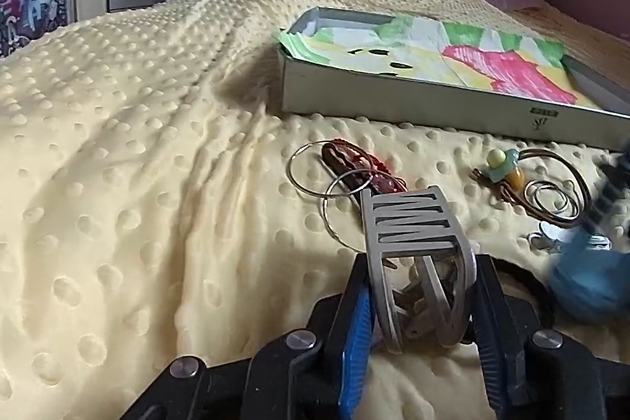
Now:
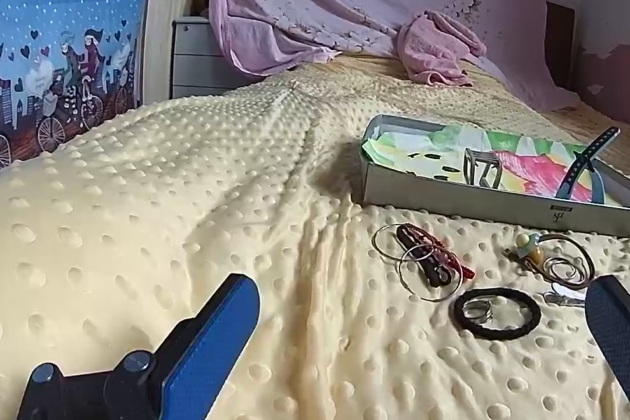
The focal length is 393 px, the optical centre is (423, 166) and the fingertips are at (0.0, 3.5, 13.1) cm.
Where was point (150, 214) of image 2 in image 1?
out of view
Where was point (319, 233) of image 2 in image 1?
[212, 165]
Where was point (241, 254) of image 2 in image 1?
[95, 215]
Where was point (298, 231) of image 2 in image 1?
[185, 164]
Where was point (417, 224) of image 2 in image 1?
[351, 139]
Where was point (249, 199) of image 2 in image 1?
[126, 127]
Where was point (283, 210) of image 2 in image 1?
[166, 136]
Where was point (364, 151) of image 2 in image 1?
[283, 44]
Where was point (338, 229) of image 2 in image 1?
[238, 156]
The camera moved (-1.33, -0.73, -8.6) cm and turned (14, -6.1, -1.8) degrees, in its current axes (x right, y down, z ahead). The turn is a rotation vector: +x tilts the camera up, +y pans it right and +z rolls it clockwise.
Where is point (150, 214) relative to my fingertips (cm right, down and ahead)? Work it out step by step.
Same point in image 1: out of view, so can't triangulate
Estimated depth ≈ 16.8 cm
Right of the camera ≈ -14.2 cm
Down from the camera ≈ 2.5 cm
From the fingertips = (right, down, depth) - fingertips = (-14.2, 2.5, 16.8) - (0.0, 3.5, 13.1) = (-14.2, -1.0, 3.7) cm
Would the fingertips close on that exact spot? no
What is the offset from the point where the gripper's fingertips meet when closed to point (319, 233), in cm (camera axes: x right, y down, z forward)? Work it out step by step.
Same point in image 1: (212, 165)
Lens distortion: too large to triangulate
Estimated depth ≈ 26.5 cm
Right of the camera ≈ -7.2 cm
Down from the camera ≈ 4.7 cm
From the fingertips = (right, down, depth) - fingertips = (-7.2, 4.7, 26.5) - (0.0, 3.5, 13.1) = (-7.2, 1.2, 13.4) cm
Would the fingertips close on that exact spot? no
